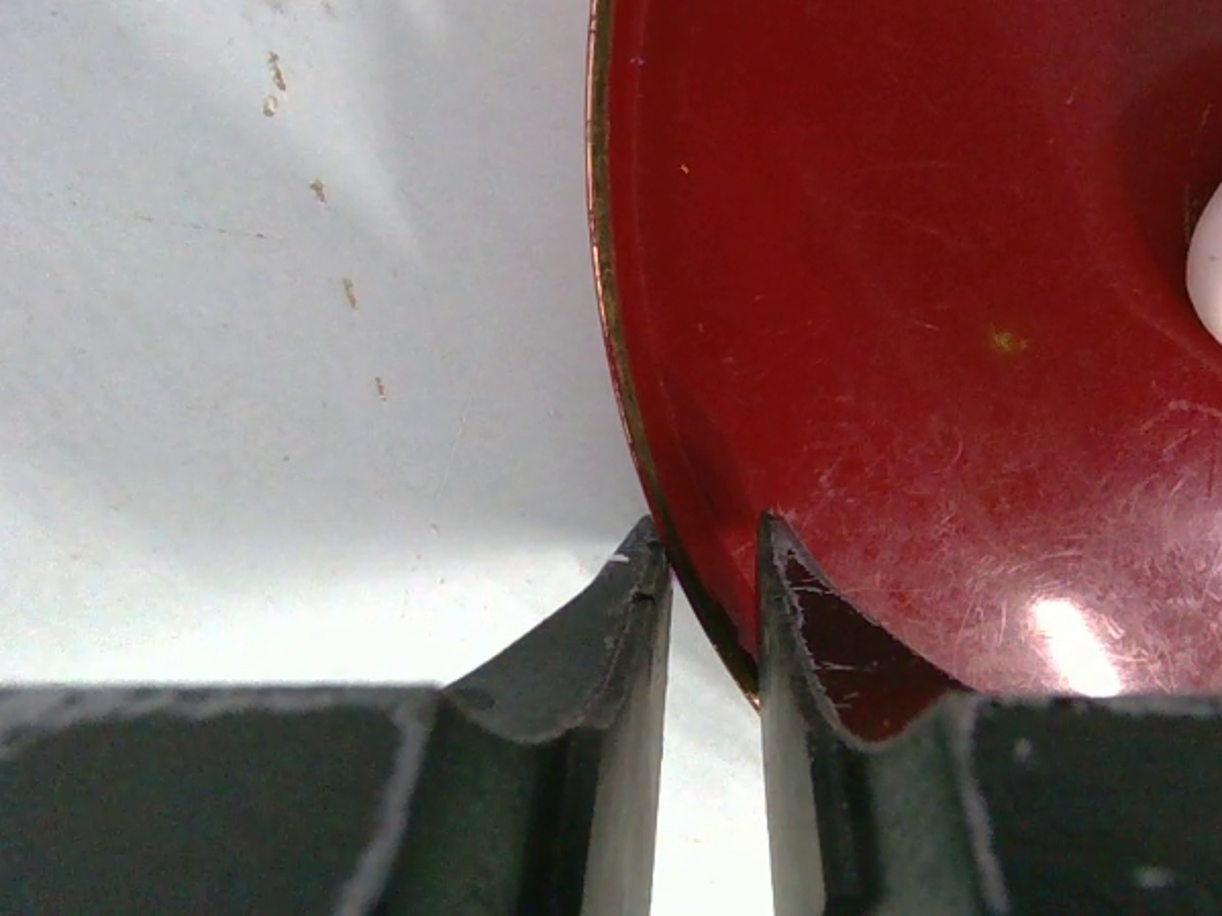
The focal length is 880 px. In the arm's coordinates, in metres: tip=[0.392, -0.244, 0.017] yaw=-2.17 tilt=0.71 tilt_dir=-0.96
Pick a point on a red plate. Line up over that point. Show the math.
Red plate: pixel (925, 125)
Spot straight below the gripper: (714, 539)
Error right in the image: about 0.037 m
Error up in the image: about 0.068 m
Image right, in the arm's axes = (cos(yaw), sin(yaw)) = (cos(-2.17), sin(-2.17)) = (-0.564, -0.826)
Image up, in the arm's axes = (-sin(yaw), cos(yaw)) = (0.826, -0.564)
Move = error right * image right + error up * image up = 0.037 * (-0.564, -0.826) + 0.068 * (0.826, -0.564) = (0.035, -0.069) m
New position = tip + move = (0.392, -0.244) + (0.035, -0.069) = (0.427, -0.313) m
Distance to move = sqrt(0.035^2 + (-0.069)^2) = 0.077 m
Lined up before the move (within 0.02 m)? 0.077 >= 0.02, so no
